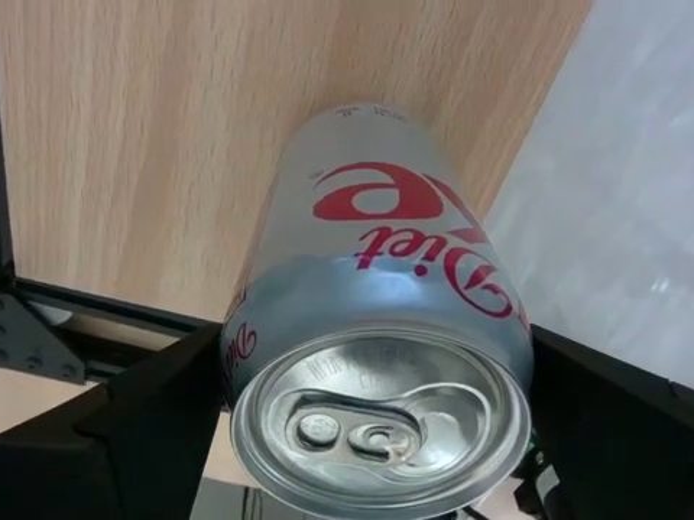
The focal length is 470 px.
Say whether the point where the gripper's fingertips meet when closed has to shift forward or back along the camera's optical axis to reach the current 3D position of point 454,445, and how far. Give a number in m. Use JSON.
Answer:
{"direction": "back", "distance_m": 0.021}

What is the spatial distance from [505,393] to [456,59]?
0.405 feet

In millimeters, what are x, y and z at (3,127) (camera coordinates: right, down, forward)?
(-131, -50, 172)

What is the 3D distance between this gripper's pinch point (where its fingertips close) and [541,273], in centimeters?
18.9

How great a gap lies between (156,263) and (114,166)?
0.045 metres

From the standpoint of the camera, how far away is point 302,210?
10.3cm

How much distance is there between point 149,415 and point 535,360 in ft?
0.236

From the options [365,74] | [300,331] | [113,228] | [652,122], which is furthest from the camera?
[652,122]

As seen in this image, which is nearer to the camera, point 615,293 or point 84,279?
point 84,279

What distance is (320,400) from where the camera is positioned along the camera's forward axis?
0.274 feet

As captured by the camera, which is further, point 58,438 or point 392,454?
point 392,454

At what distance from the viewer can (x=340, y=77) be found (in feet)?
0.543

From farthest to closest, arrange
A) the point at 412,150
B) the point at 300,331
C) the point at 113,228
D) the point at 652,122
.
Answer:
the point at 652,122 → the point at 113,228 → the point at 412,150 → the point at 300,331

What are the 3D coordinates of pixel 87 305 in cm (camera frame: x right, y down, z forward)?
(-12.7, 2.2, 22.2)

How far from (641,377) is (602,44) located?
0.179 metres

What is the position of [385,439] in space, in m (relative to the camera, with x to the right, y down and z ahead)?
(0.007, 0.034, 0.087)

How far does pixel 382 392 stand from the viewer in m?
0.084

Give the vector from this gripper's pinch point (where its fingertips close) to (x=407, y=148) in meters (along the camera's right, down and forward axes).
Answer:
(0.011, -0.051, 0.019)

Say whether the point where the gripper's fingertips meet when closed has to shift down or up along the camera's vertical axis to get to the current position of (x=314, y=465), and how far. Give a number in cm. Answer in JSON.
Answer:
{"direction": "down", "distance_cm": 2.0}

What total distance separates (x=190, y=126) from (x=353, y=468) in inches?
5.37

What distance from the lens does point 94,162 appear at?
0.179 meters

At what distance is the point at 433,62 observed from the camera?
0.164 meters

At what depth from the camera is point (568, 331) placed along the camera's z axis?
290 mm

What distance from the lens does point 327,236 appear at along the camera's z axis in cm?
9.1

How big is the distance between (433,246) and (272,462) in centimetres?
5.1

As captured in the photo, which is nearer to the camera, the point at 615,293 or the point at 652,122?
the point at 652,122

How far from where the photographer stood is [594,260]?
263 mm
